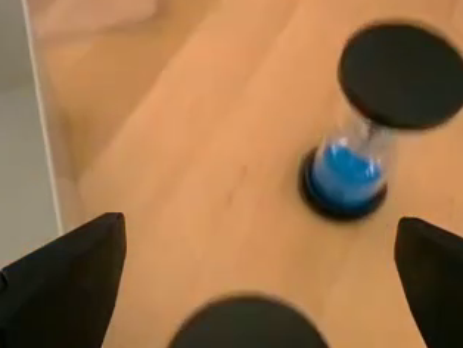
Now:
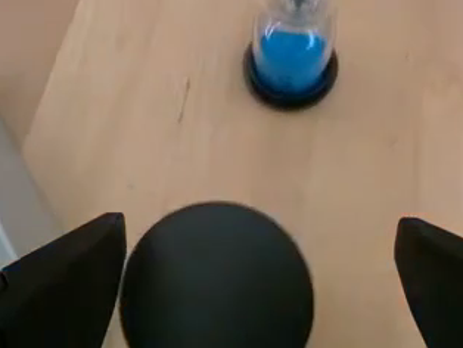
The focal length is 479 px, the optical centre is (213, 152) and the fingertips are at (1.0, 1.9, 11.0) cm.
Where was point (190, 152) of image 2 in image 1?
[232, 231]
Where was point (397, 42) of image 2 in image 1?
[444, 190]
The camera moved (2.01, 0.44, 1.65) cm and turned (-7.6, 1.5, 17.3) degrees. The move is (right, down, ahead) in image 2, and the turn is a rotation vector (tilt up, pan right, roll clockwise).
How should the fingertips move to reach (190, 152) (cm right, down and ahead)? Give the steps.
Match in image 1: (232, 231)
Lens distortion: small
With the camera's turn undone = (232, 231) rotated by (7.6, -1.5, -17.3) degrees = (232, 160)
Shift in x = 232 - 190 = 42 px
Pixels from centre = 232 - 213 = 19 px
Depth = (focal length × move right - pixels from centre × move ahead) / shift = (479 × 2.01 - 19 × 1.65) / 42 = (962.79 - 31.35) / 42 = 931.44 / 42 = 22.2 cm
Right of the camera = (x - centre x) × depth / focal length = (190 - 213) × 22.2 / 479 = -1.1 cm
Down from the camera = (y - centre y) × depth / focal length = (152 - 152) × 22.2 / 479 = 0.0 cm
From the fingertips = (right, down, depth) - fingertips = (-1.1, 0.0, 22.2) - (1.0, 1.9, 11.0) = (-2.1, -1.9, 11.2) cm
Between the fingers? no
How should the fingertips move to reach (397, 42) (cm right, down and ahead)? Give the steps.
Match in image 1: (444, 190)
Lens distortion: small
With the camera's turn undone = (444, 190) rotated by (7.6, -1.5, -17.3) degrees = (422, 59)
Shift in x = 422 - 397 = 25 px
Pixels from centre = 422 - 213 = 209 px
Depth = (focal length × move right - pixels from centre × move ahead) / shift = (479 × 2.01 - 209 × 1.65) / 25 = (962.79 - 344.85) / 25 = 617.94 / 25 = 24.7 cm
Right of the camera = (x - centre x) × depth / focal length = (397 - 213) × 24.7 / 479 = 9.5 cm
Down from the camera = (y - centre y) × depth / focal length = (42 - 152) × 24.7 / 479 = -5.7 cm
From the fingertips = (right, down, depth) - fingertips = (9.5, -5.7, 24.7) - (1.0, 1.9, 11.0) = (8.5, -7.6, 13.7) cm
Between the fingers? no
